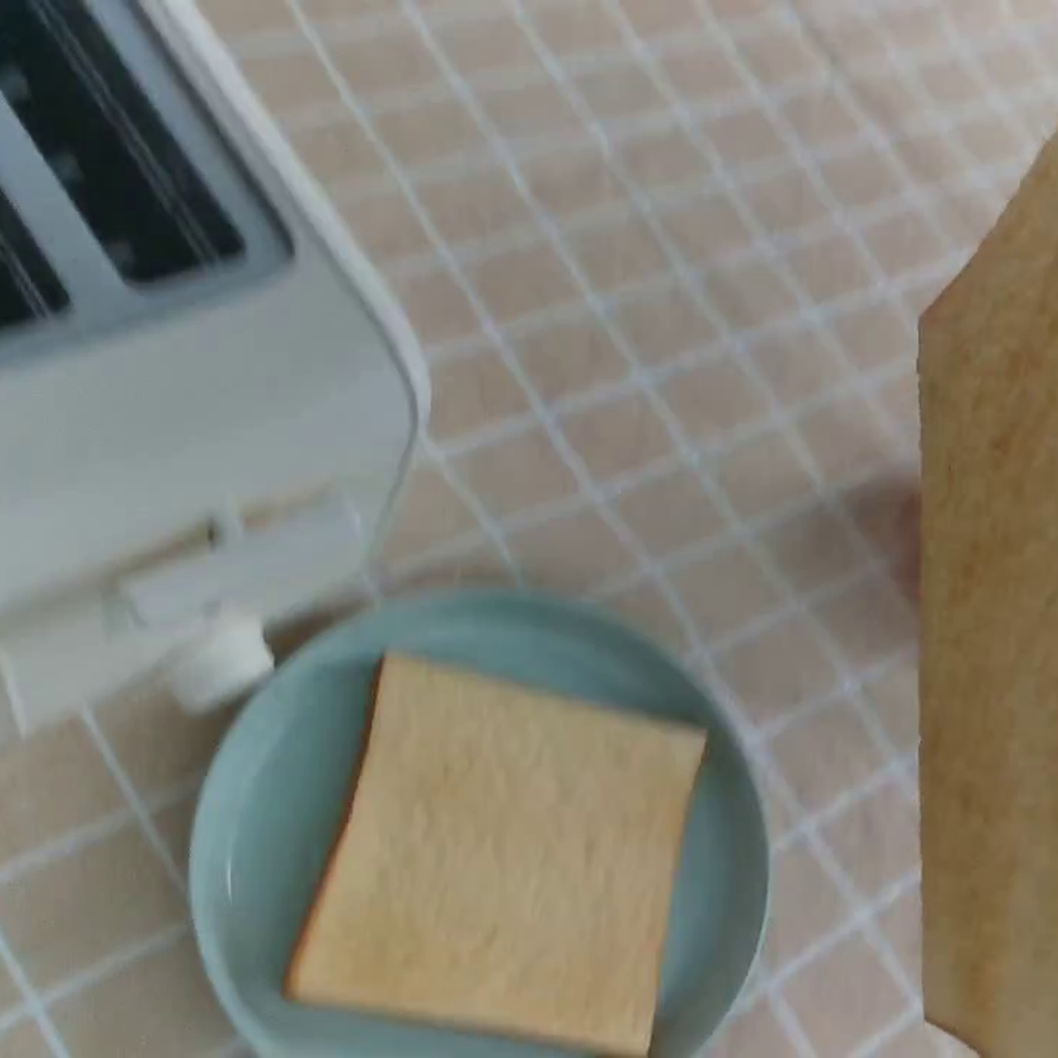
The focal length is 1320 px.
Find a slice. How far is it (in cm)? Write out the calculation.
Location: (487, 920)
Endpoints: (344, 828), (670, 888)
Size in the image = √((670 - 344)² + (888 - 828)²) = 331 px
Physical size ≈ 10.6 cm
Depth = focal length · physical size / size in the image = 1320 · 10.6 / 331 = 42.3 cm
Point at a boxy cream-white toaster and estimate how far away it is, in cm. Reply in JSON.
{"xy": [102, 376], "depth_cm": 27.6}
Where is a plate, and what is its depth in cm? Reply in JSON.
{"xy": [540, 641], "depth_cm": 45.9}
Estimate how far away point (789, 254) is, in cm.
58.4
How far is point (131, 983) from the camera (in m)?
0.38
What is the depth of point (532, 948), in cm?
39.8
